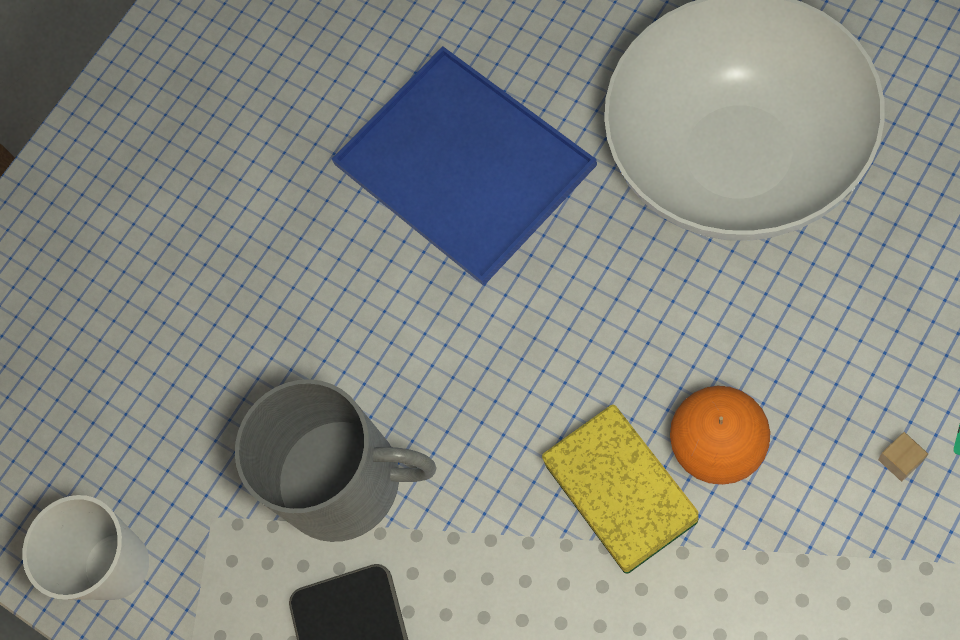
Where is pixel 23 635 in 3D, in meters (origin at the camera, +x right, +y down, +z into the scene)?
(-0.629, 0.435, 1.785)

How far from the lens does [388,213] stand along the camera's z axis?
1.023 m

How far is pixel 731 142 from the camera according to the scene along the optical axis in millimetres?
996

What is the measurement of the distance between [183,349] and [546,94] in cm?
35.1

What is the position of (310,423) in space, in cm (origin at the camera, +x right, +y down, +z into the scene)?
(-12.5, 7.6, 95.2)

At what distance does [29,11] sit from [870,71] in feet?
5.385

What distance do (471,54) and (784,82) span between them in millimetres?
253

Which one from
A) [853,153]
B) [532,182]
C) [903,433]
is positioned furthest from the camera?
[532,182]

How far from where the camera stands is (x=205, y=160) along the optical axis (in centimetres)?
106.5

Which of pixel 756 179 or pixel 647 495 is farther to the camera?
pixel 756 179

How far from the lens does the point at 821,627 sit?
866 mm

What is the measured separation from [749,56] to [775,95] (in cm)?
3.6

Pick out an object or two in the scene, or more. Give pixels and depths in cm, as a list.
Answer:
- block (903,456): 87.6 cm
- bowl (744,116): 100.2 cm

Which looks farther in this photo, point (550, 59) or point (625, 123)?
point (550, 59)

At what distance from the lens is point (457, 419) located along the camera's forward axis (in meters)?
0.955

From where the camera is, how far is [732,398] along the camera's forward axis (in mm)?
871

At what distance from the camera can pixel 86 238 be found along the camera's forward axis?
41.58 inches

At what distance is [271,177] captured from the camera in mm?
1050
